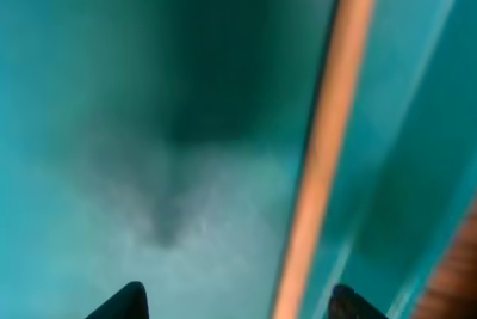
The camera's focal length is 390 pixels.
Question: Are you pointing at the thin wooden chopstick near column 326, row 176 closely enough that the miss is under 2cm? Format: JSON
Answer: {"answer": false}

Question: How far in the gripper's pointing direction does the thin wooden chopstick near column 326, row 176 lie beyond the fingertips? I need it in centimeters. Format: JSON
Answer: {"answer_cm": 1.5}

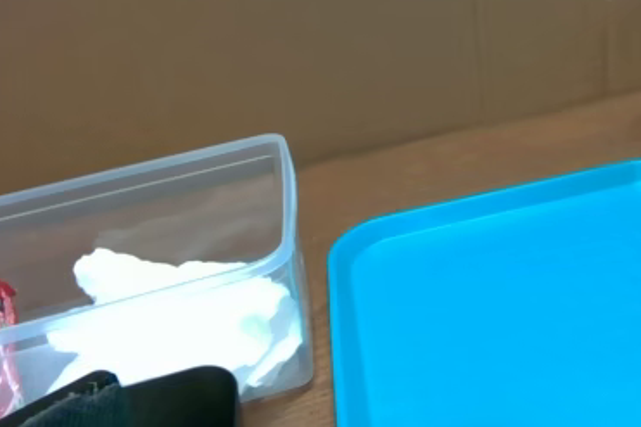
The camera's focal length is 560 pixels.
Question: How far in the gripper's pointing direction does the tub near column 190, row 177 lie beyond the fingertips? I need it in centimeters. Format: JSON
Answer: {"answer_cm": 32.3}

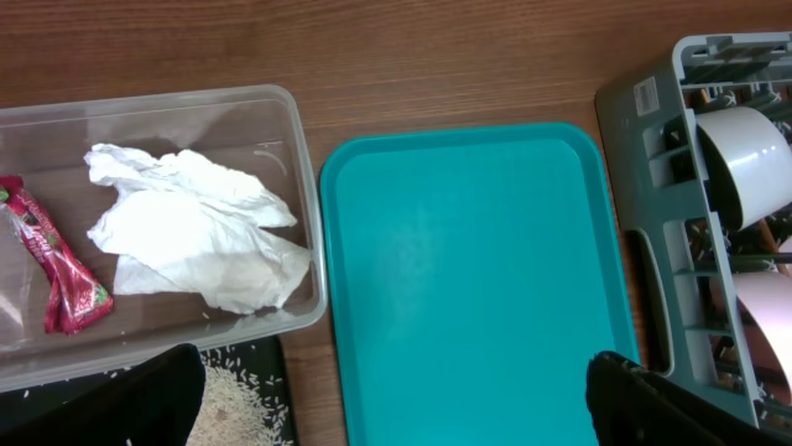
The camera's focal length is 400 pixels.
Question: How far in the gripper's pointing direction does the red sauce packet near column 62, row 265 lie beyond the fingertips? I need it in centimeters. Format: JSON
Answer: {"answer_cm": 20.8}

